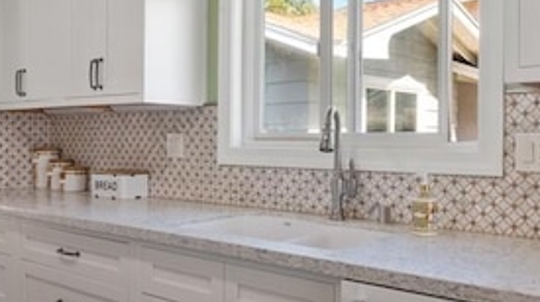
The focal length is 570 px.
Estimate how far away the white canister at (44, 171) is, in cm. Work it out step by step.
Opposite edges: (45, 147), (45, 189)
Real size ≈ 24.6 cm
Size in pixels = 189 - 147 = 42 px
Depth = focal length × real size / size in pixels = 570 × 24.6 / 42 = 333.9 cm
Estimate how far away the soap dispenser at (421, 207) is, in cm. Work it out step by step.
Opposite edges: (423, 173), (423, 234)
Real size ≈ 20.0 cm
Size in pixels = 234 - 173 = 61 px
Depth = focal length × real size / size in pixels = 570 × 20.0 / 61 = 186.9 cm
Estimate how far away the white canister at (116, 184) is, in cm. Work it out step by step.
Opposite edges: (89, 184), (149, 184)
Real size ≈ 30.2 cm
Size in pixels = 149 - 89 = 60 px
Depth = focal length × real size / size in pixels = 570 × 30.2 / 60 = 286.9 cm
